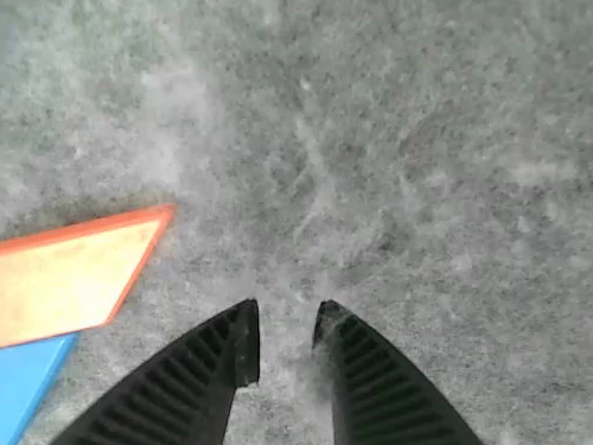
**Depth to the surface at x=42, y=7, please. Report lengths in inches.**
It's about 4.7 inches away.

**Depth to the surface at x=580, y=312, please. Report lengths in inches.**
It's about 5.3 inches away.

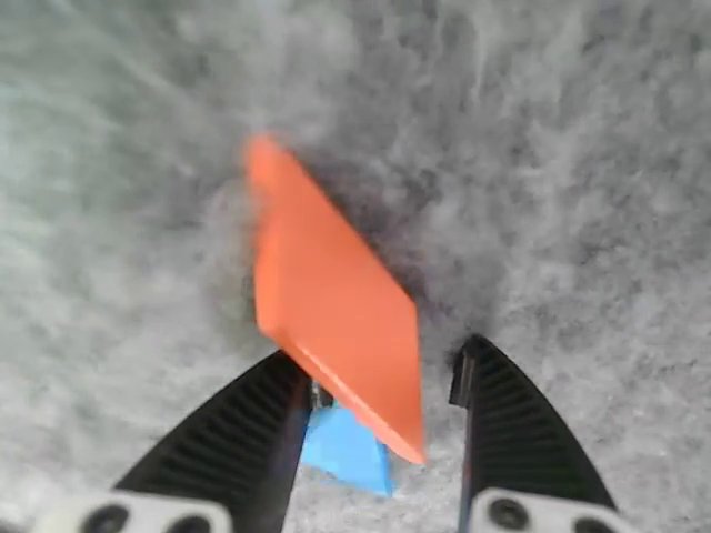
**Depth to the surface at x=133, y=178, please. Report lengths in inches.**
It's about 3.7 inches away.

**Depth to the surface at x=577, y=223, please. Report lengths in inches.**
It's about 4.1 inches away.

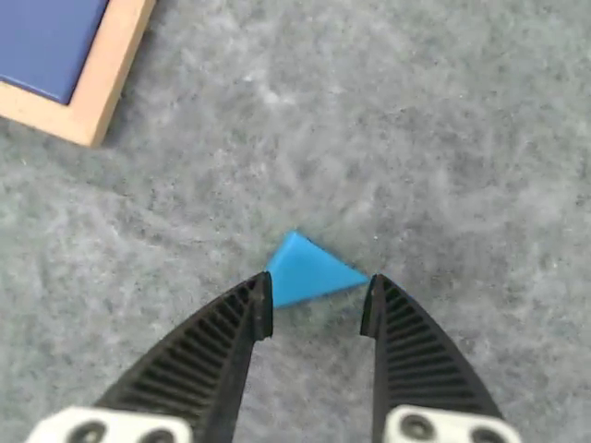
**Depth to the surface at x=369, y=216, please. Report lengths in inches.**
It's about 6.2 inches away.

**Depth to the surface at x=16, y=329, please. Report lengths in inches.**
It's about 5.3 inches away.

